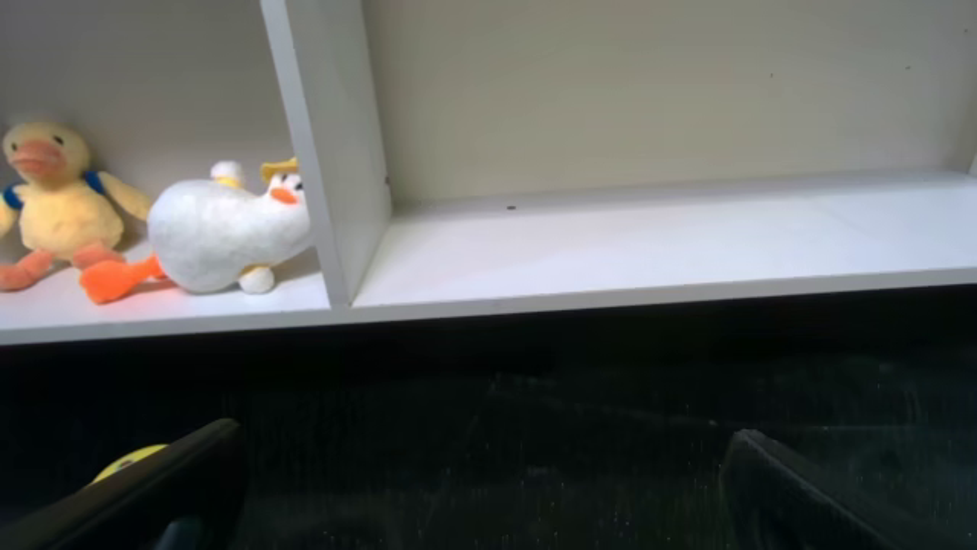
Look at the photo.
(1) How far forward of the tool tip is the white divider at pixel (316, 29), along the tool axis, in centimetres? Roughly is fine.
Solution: Approx. 25 centimetres.
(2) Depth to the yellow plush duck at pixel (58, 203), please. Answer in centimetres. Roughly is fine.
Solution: I'd estimate 38 centimetres.
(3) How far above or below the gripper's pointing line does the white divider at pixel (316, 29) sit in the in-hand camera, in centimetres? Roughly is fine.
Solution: Just 6 centimetres up.
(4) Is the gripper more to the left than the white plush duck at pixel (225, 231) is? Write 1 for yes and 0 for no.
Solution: 0
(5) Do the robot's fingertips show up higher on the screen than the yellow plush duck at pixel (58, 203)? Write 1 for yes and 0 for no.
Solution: 0.
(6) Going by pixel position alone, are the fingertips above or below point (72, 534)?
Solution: The fingertips appear above point (72, 534) in the image.
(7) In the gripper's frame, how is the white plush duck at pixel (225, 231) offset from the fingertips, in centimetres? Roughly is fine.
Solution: Measured from the fingertips in the gripper's own frame, the white plush duck at pixel (225, 231) lies 17 centimetres left, 5 centimetres down and 21 centimetres forward.
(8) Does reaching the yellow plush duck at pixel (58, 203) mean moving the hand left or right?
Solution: Left.
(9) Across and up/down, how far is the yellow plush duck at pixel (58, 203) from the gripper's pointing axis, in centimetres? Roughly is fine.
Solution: The gripper should go 33 centimetres left and 5 centimetres down.
